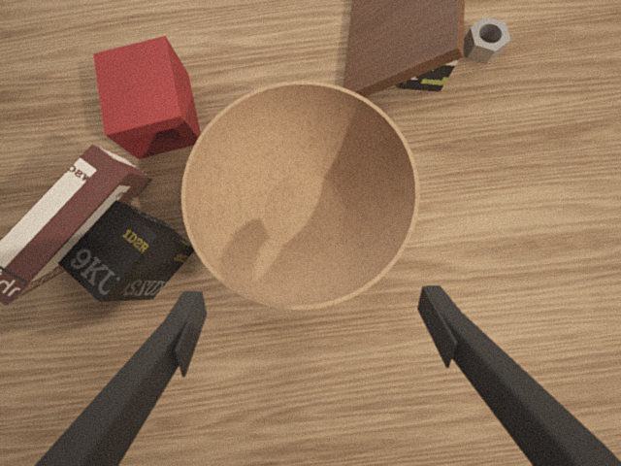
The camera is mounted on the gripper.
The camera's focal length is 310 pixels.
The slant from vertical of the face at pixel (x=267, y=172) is 54 degrees.
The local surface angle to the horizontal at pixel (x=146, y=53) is 0 degrees.
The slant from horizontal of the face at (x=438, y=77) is 90 degrees.
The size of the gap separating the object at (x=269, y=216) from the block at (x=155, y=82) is 40 millimetres.
